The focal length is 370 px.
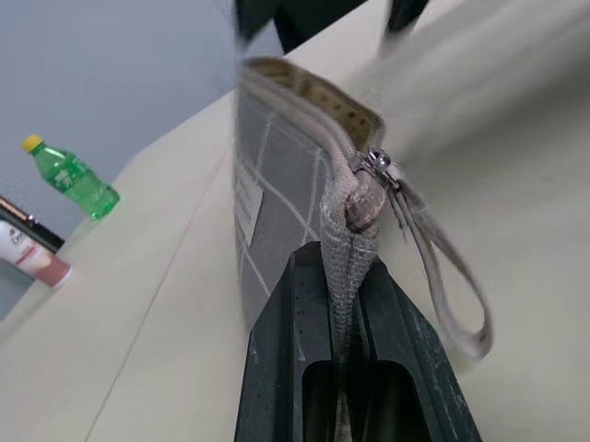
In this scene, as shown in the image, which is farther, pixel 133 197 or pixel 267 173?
pixel 133 197

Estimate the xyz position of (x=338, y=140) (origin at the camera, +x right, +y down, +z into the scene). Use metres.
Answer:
(0.011, -0.022, 0.095)

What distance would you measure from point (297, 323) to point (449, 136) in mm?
196

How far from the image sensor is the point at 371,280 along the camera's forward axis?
72 mm

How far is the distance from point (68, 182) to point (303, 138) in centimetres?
59.1

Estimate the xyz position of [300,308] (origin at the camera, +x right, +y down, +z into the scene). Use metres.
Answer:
(0.001, 0.015, 0.066)

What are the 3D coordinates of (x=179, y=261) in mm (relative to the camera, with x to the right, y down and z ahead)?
(-105, 35, 329)

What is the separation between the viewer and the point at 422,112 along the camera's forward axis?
257 millimetres

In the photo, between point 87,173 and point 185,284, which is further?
point 87,173

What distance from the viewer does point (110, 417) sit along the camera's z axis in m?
0.231

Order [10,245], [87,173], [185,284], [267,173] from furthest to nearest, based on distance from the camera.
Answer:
[87,173]
[10,245]
[185,284]
[267,173]

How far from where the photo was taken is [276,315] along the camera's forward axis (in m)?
0.068

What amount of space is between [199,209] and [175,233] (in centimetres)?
3.5

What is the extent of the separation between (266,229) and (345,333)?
0.088 metres

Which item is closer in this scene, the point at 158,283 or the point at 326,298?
the point at 326,298

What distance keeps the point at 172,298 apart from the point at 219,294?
6.0 cm

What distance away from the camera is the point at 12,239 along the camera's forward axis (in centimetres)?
45.8

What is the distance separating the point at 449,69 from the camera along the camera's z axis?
0.911ft

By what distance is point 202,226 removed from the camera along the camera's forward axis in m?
0.352

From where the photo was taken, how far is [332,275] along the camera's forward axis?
0.230ft

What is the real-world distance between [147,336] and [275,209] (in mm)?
189

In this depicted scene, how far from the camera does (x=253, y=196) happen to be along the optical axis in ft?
0.536

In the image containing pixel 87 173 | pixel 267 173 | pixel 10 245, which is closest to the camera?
pixel 267 173
